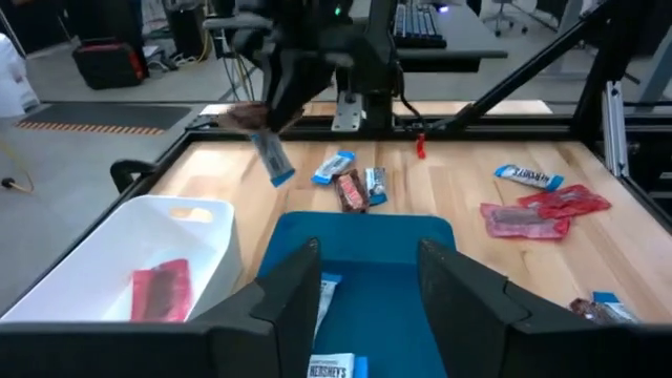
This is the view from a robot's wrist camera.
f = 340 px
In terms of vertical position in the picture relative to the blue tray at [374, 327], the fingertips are further up.
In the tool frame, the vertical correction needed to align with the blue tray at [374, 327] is 7 in down.
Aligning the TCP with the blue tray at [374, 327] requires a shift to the right.
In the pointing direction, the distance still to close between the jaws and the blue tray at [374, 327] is 7 in.
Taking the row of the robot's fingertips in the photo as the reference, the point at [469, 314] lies below it.
